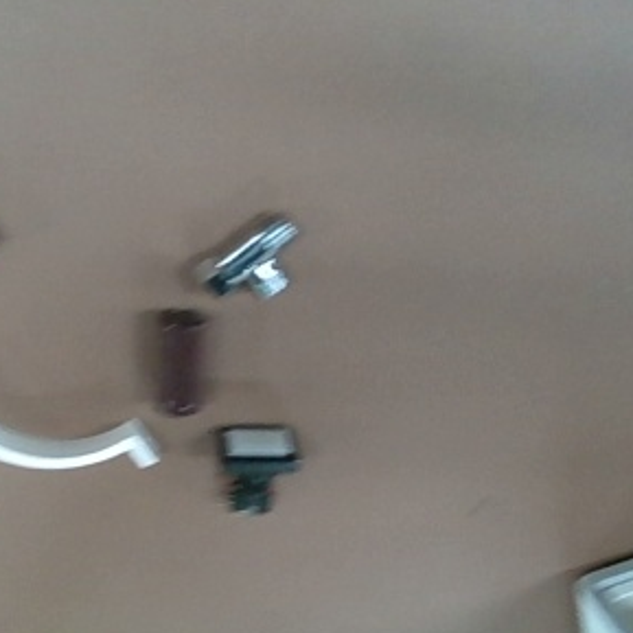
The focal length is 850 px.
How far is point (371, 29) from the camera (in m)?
0.457
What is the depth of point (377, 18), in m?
0.455
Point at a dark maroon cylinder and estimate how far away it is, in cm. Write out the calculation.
Pixel: (182, 327)
Edges: (182, 309), (182, 415)
Size in the image = 415 - 309 = 106 px
Real size ~ 6.5 cm
Depth = focal length * real size / size in the image = 850 * 6.5 / 106 = 52.1 cm
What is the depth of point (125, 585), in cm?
61.4
